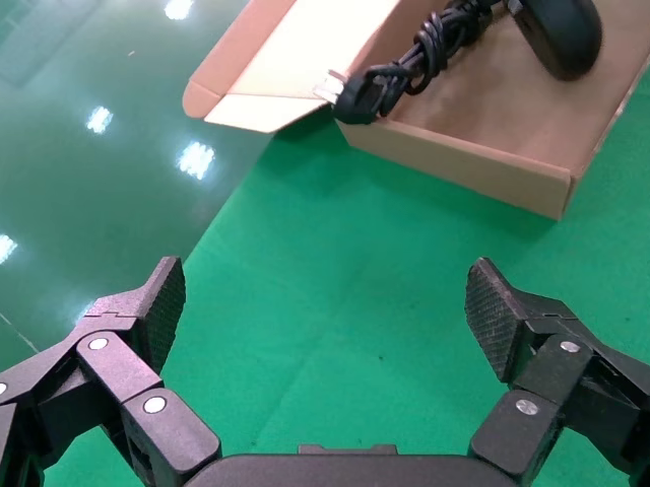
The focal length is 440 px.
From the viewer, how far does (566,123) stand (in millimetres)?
337

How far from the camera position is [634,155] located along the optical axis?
313 millimetres

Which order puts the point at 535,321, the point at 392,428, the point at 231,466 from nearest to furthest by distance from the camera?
1. the point at 231,466
2. the point at 535,321
3. the point at 392,428

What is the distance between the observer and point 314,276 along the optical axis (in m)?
0.352

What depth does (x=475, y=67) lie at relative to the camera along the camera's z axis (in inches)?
15.00

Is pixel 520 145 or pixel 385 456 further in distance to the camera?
pixel 520 145

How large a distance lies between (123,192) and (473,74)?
36.1 cm

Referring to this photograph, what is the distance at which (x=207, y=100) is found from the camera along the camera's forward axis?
0.468 m

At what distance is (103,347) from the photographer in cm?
10.1

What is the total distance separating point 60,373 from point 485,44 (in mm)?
404

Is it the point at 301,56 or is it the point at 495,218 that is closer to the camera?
the point at 495,218

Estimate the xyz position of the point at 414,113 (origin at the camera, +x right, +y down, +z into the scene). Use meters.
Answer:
(0.076, -0.111, 0.382)

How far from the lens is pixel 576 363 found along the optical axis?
0.330 feet

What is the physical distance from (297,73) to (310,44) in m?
0.037

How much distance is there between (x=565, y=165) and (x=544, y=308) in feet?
0.779

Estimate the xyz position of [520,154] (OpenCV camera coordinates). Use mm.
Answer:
(145, -66, 338)

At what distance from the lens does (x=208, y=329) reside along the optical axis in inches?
14.32
